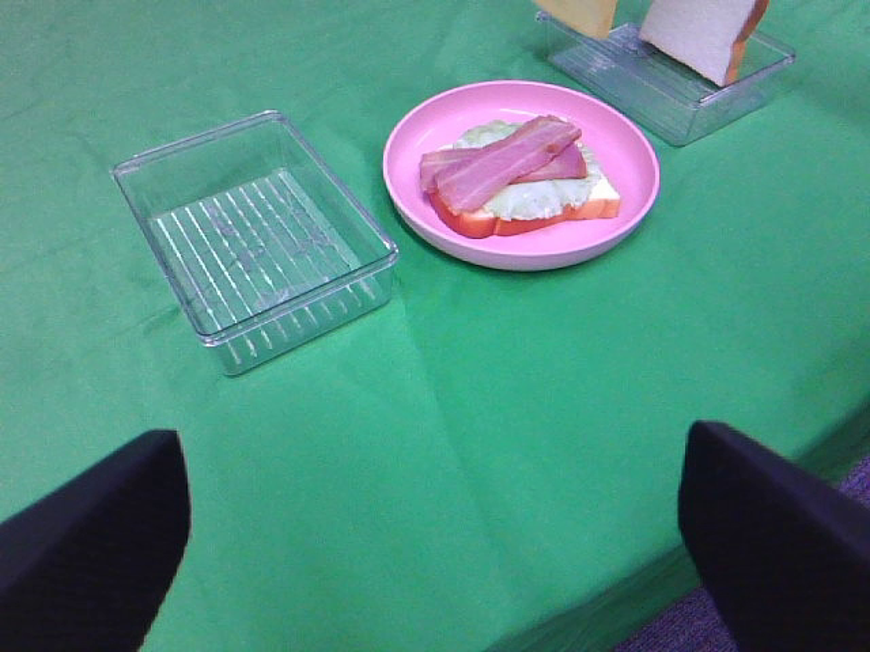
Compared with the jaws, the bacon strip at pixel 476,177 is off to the right.
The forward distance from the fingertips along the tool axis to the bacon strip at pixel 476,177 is 39.4 centimeters.
